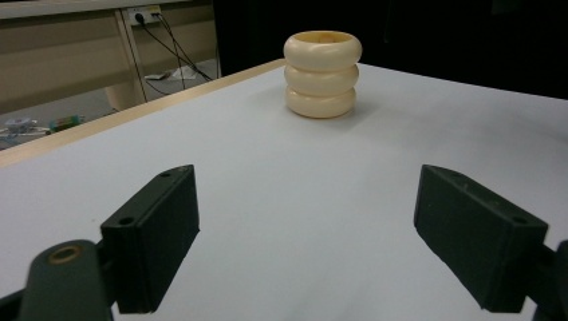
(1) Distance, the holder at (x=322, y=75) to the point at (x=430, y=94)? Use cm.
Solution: roughly 23.0 centimetres
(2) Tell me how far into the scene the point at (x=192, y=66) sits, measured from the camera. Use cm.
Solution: roughly 170.9 centimetres
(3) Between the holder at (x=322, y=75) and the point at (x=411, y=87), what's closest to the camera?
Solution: the holder at (x=322, y=75)
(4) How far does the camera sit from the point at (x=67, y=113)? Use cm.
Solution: roughly 185.7 centimetres
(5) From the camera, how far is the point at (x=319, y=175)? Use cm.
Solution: roughly 30.2 centimetres
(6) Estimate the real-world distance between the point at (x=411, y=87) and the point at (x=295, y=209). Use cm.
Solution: roughly 37.7 centimetres
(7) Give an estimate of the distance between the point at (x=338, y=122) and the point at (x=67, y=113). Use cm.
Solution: roughly 208.3 centimetres
